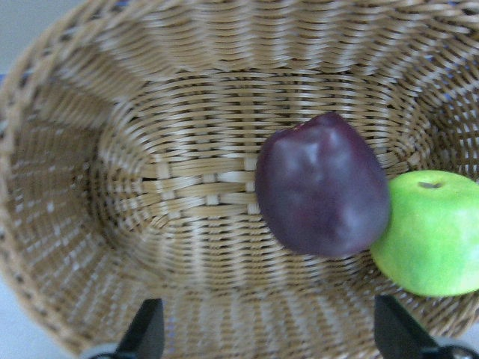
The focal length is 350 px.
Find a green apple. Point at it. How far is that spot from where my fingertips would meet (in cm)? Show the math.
Where the fingertips would meet: at (266, 304), depth ≈ 16.0 cm
Green apple: at (426, 250), depth ≈ 21.4 cm
Ahead = object depth - fingertip depth = 21.4 - 16.0 = 5.4 cm
Right of the fingertips ≈ 10.3 cm
Down from the fingertips ≈ -1.4 cm
Straight-line distance = √(ahead² + right² + down²) = √(5.4² + 10.3² + (-1.4)²) = 11.7 cm
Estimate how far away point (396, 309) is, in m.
0.13
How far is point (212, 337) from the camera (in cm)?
24.8
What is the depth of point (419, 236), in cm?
21.6
